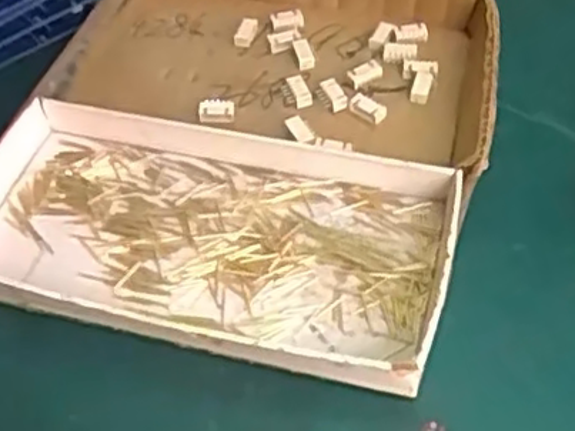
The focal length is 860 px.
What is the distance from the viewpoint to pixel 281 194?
36.6 centimetres

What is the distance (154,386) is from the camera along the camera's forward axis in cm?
31.8

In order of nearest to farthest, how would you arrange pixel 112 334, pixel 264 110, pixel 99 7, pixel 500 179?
1. pixel 112 334
2. pixel 500 179
3. pixel 264 110
4. pixel 99 7

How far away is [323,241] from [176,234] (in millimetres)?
61

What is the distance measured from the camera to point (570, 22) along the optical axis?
0.422m

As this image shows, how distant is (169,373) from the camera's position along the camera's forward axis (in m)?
0.320

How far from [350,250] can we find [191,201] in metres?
0.071

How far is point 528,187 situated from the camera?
364 mm

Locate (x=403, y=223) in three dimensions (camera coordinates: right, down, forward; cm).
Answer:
(4.7, 0.3, 35.2)

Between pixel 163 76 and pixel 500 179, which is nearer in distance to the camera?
pixel 500 179

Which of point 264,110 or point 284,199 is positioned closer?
point 284,199

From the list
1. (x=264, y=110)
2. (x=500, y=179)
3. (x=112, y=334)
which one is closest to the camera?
(x=112, y=334)

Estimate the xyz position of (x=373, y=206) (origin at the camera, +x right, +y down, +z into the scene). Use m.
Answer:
(0.035, -0.004, 0.359)

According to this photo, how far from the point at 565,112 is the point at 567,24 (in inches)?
2.19

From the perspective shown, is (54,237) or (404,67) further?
(404,67)

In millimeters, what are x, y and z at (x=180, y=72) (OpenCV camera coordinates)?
(-52, -70, 415)

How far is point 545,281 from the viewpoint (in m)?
0.336

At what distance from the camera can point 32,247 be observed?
35.4 cm

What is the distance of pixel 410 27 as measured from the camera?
0.416m

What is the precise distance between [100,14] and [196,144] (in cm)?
11.8

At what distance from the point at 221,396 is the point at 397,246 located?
0.298ft

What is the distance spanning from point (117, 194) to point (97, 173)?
0.062ft

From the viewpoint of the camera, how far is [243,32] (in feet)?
1.395
